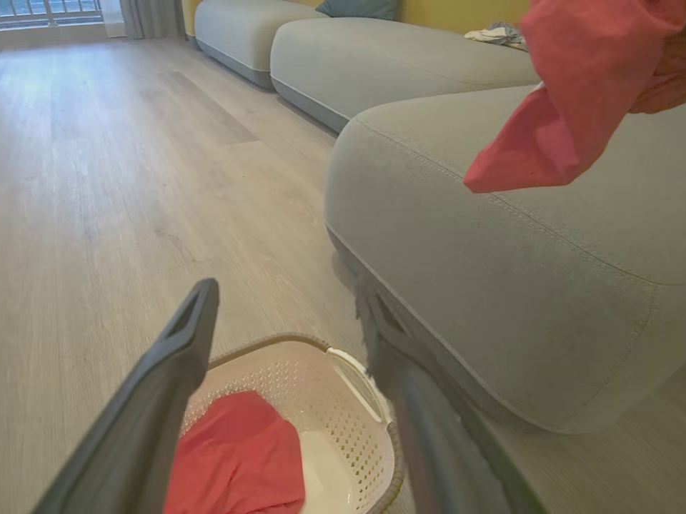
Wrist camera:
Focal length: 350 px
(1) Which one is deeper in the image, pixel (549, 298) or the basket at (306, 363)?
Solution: The basket at (306, 363)
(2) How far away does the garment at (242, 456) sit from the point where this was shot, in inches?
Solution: 17.3 in
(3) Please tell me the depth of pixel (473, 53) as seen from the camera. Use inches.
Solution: 43.0 in
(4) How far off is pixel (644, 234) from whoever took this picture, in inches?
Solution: 15.1 in
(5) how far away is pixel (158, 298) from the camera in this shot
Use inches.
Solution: 26.9 in
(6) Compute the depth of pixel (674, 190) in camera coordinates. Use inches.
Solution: 17.2 in
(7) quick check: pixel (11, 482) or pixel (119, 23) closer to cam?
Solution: Pixel (11, 482)
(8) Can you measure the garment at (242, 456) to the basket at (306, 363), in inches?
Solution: 5.6 in
